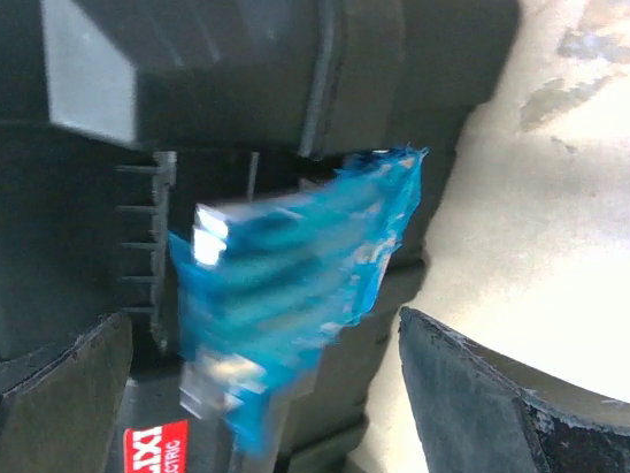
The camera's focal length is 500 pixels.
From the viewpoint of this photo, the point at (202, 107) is 0.105 m away.
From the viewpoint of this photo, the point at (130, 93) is 0.096 m away.
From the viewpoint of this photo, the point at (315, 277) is 0.144 m away.
